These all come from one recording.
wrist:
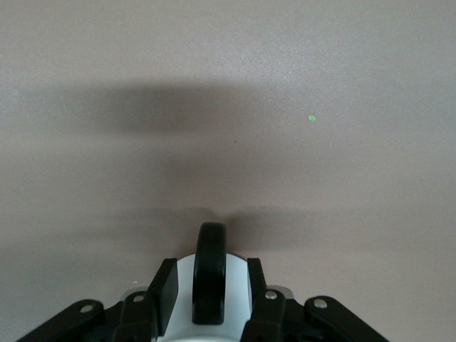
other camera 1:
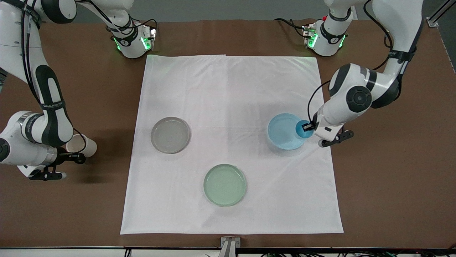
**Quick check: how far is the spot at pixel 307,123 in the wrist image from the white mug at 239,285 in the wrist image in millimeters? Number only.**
114

